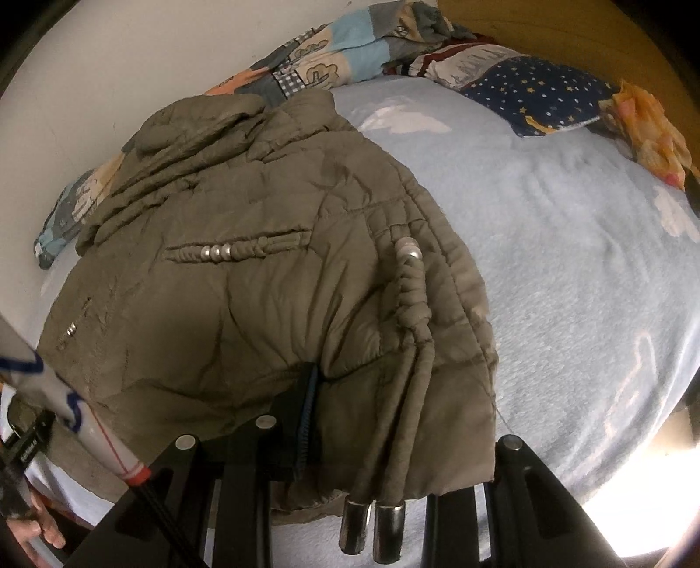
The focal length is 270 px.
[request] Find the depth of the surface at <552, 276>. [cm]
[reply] 13.2 centimeters.
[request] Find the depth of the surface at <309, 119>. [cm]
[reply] 27.3 centimeters.
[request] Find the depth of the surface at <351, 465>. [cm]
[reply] 7.6 centimeters.
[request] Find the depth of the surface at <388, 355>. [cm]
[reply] 9.8 centimeters.
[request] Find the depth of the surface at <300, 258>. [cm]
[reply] 14.1 centimeters.
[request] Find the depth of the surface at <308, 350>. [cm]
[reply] 11.8 centimeters.
